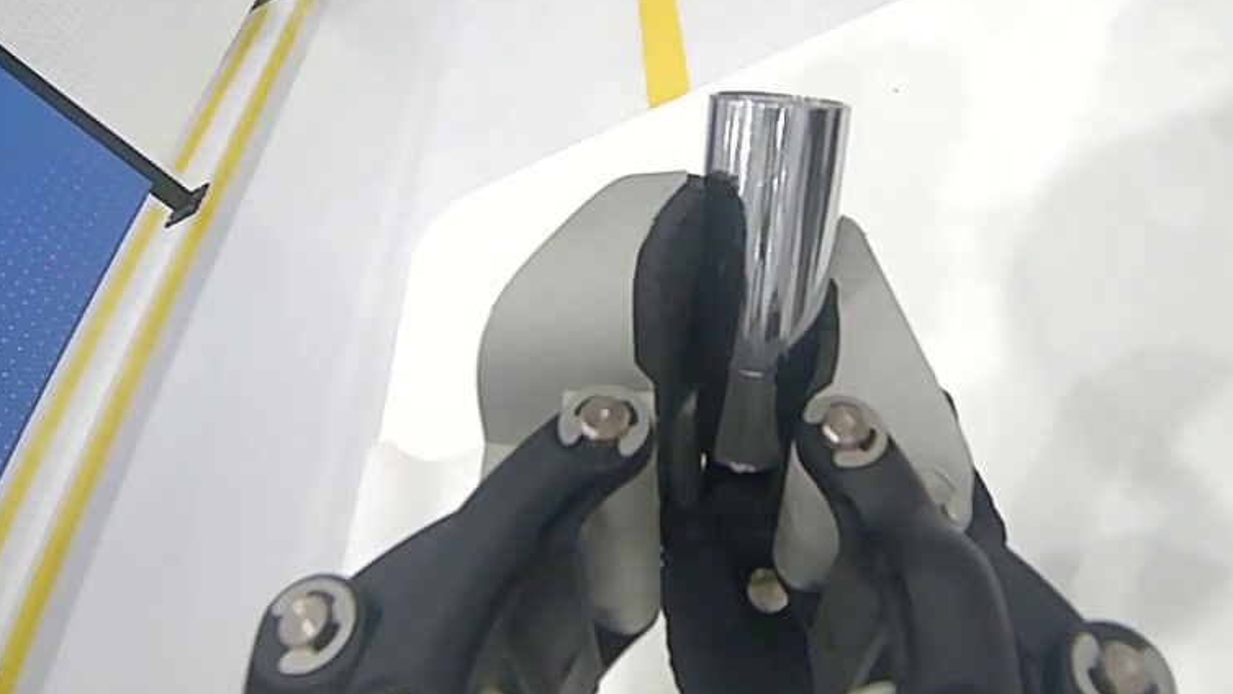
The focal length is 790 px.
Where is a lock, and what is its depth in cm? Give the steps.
Position in the image: (773, 197)
Opposite edges: (748, 470), (780, 94)
Size in the image = sqrt((780 - 748)**2 + (470 - 94)**2) = 377 px
Actual size ~ 5.4 cm
Distance = focal length * actual size / size in the image = 790 * 5.4 / 377 = 11.3 cm
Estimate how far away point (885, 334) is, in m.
0.11
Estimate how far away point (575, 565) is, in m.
0.09
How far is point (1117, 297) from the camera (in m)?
0.35
